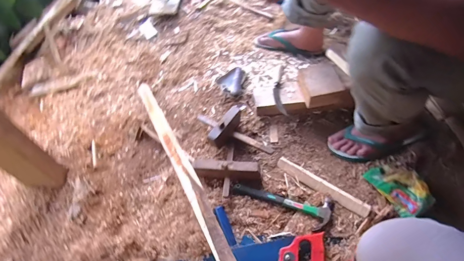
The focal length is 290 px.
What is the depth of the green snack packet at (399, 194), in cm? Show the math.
Opposite edges: (378, 166), (422, 213)
Real span ≈ 16.7 cm
Span in pixels = √((422 − 378)² + (213 − 166)²) = 64 px
Depth = focal length × real span / span in pixels = 290 × 16.7 / 64 = 75.7 cm
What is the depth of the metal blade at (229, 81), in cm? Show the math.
Opposite edges: (221, 88), (245, 72)
Real span ≈ 10.2 cm
Span in pixels = √((245 − 221)² + (88 − 72)²) = 29 px
Depth = focal length × real span / span in pixels = 290 × 10.2 / 29 = 102.0 cm
